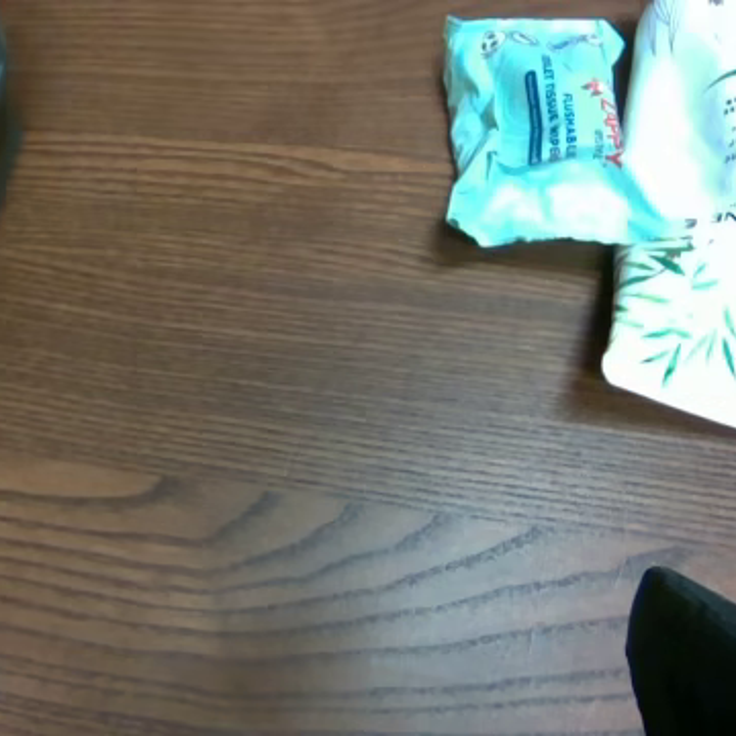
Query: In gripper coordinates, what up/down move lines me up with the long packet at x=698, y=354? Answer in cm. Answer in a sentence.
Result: For the arm to point straight at the long packet at x=698, y=354, its up/down shift in the end effector's frame is 2.2 cm down.
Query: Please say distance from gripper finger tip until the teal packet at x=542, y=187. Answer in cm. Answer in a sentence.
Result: The straight-line distance between the gripper tips and the teal packet at x=542, y=187 is 21.2 cm.
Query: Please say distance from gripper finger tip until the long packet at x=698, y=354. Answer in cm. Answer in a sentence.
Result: The straight-line distance between the gripper tips and the long packet at x=698, y=354 is 19.9 cm.
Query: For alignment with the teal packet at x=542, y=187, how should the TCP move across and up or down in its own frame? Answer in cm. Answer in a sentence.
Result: The alignment correction needed for the teal packet at x=542, y=187 in the gripper frame is 10.2 cm right and 2.4 cm up.
